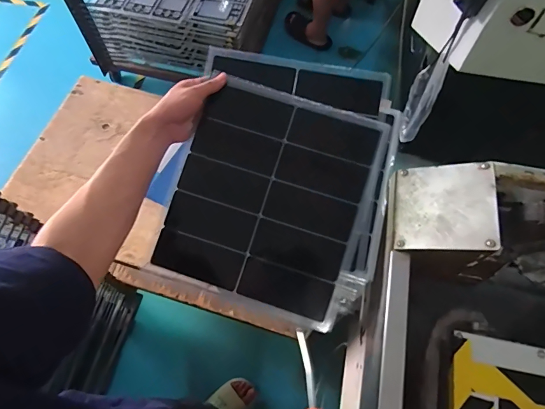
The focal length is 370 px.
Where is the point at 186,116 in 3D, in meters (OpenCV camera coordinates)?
(-0.126, -0.130, 0.549)

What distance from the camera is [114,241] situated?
17.50 inches

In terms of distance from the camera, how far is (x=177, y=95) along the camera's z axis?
541 millimetres

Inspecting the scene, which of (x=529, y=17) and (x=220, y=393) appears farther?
(x=220, y=393)

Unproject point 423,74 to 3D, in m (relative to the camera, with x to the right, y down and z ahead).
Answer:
(0.483, -0.417, 1.195)

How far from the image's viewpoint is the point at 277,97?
1.889ft

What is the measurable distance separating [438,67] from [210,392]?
4.166ft

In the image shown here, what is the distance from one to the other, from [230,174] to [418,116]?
0.889 m

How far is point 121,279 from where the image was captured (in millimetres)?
1229

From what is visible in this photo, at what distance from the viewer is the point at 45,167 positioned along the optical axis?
3.337 feet

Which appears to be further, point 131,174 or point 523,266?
point 523,266

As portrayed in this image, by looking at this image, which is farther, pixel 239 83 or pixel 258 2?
pixel 258 2

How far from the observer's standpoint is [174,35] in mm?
1508

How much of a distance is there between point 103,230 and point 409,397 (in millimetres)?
491

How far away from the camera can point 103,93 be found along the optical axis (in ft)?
3.607

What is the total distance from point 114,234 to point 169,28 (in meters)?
1.290

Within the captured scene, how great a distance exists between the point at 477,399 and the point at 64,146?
43.38 inches

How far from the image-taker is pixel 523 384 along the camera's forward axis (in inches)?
20.65

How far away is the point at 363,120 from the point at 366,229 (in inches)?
6.49

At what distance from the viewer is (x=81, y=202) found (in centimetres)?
43.9

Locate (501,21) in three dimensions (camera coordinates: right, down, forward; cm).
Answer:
(58.5, -46.6, 95.3)

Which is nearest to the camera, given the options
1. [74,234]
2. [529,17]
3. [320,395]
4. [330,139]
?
[74,234]

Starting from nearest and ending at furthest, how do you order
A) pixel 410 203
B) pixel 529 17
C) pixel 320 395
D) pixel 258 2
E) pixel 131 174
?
pixel 131 174 < pixel 410 203 < pixel 529 17 < pixel 320 395 < pixel 258 2
